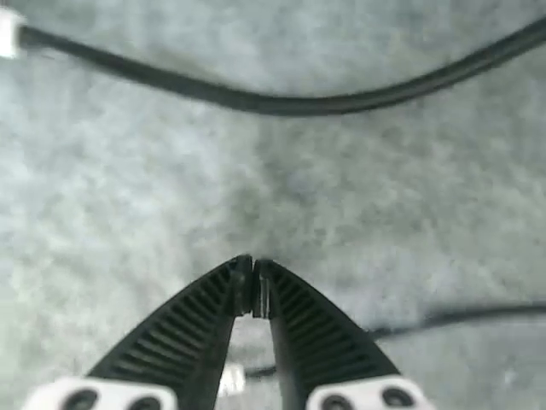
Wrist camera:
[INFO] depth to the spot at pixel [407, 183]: 4.3 in.
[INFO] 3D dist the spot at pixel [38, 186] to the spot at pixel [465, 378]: 6.4 in.
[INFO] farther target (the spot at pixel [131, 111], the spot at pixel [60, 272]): The spot at pixel [60, 272].
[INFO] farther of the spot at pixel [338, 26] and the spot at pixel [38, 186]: The spot at pixel [38, 186].
